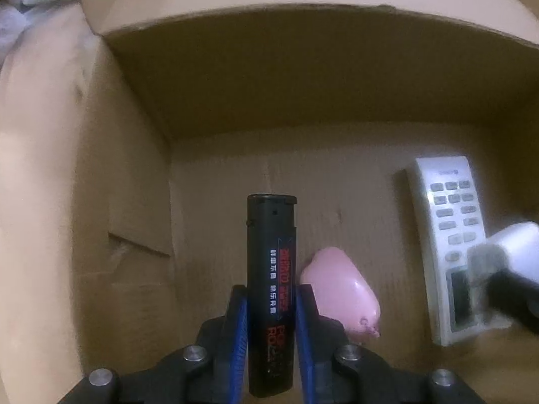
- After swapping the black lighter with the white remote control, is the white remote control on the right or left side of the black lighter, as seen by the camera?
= left
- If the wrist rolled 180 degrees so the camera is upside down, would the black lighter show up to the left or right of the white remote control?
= right
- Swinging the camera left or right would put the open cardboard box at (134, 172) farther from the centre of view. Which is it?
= right
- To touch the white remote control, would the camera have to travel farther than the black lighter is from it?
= yes
